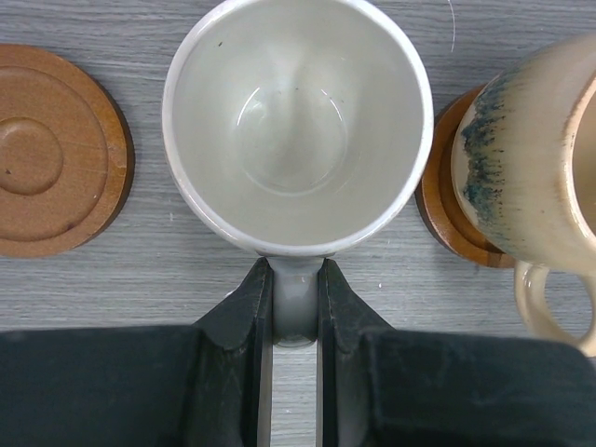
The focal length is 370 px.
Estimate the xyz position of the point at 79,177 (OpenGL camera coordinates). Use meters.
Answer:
(-0.116, 0.025, -0.192)

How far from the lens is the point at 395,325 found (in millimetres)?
226

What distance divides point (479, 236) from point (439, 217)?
26 mm

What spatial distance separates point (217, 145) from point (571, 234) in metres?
0.13

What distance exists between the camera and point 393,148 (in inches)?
4.77

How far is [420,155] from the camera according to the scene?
10.7 centimetres

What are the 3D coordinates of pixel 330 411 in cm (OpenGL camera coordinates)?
(0.6, -3.3, -6.5)

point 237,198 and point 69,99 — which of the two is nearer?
point 237,198

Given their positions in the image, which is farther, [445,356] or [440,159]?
[440,159]

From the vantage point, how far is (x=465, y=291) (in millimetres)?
226

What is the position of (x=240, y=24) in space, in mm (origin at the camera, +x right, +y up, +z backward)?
(-18, 61, -111)

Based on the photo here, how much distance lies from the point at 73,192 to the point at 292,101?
0.13 m

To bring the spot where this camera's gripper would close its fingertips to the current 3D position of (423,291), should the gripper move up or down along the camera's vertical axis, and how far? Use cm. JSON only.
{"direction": "down", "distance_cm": 2.4}

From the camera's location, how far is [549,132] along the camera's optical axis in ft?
0.40

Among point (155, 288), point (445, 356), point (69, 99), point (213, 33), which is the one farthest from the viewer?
point (155, 288)

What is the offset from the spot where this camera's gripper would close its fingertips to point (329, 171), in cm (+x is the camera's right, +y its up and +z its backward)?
(1.5, 4.0, -0.6)

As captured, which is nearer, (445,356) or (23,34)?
(445,356)

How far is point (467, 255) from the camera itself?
0.21m

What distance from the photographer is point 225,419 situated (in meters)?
0.06

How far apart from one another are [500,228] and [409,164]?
0.232 ft

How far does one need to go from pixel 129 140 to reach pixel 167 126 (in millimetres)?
111

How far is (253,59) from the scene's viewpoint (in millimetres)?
129

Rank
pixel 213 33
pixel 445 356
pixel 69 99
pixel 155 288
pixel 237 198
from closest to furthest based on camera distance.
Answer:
1. pixel 445 356
2. pixel 213 33
3. pixel 237 198
4. pixel 69 99
5. pixel 155 288

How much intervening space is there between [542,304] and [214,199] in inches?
6.78

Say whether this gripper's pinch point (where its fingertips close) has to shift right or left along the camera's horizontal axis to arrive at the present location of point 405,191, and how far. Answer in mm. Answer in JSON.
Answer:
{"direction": "right", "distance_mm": 34}

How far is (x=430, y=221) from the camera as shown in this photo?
209mm

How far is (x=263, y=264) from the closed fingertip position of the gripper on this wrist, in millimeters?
20
